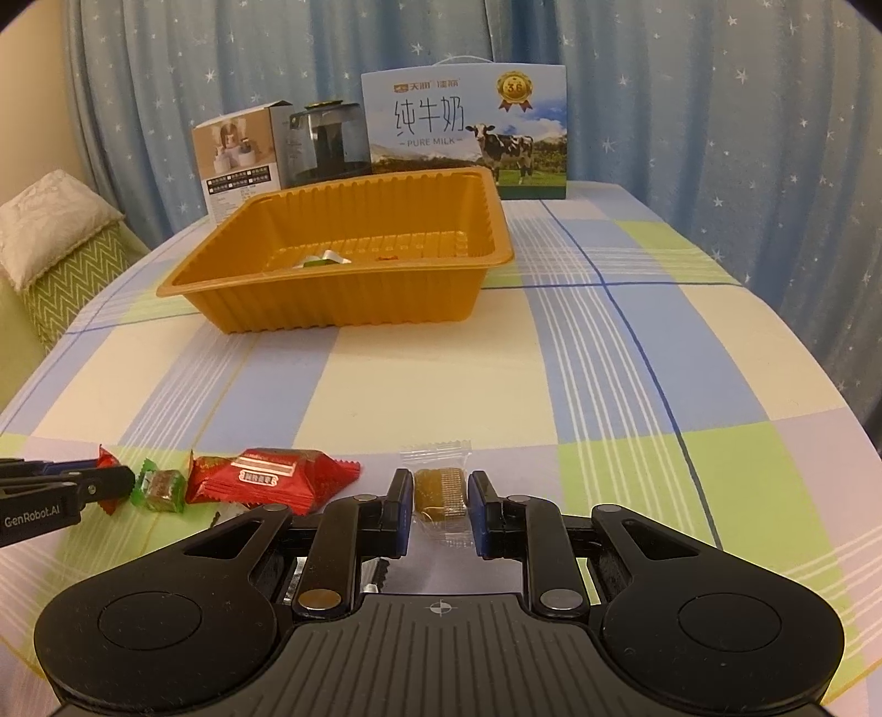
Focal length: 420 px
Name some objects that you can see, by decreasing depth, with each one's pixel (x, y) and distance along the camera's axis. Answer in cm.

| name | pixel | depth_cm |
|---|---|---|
| small cardboard box | [240, 156] | 49.6 |
| black transparent container | [328, 140] | 48.9 |
| small cardboard box | [509, 119] | 47.1 |
| orange plastic basket | [413, 246] | 40.6 |
| red snack packet | [105, 459] | 18.8 |
| green wrapped candy | [155, 489] | 18.3 |
| red snack packet | [303, 481] | 15.4 |

